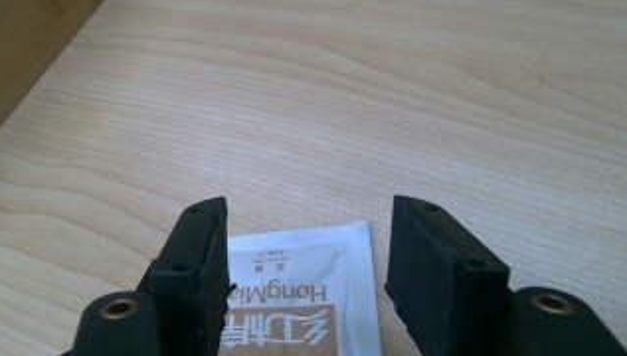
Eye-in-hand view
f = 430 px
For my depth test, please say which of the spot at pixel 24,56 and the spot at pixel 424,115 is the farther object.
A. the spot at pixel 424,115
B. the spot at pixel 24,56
B
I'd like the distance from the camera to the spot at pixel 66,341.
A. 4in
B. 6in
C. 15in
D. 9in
B
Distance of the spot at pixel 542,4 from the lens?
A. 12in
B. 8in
B
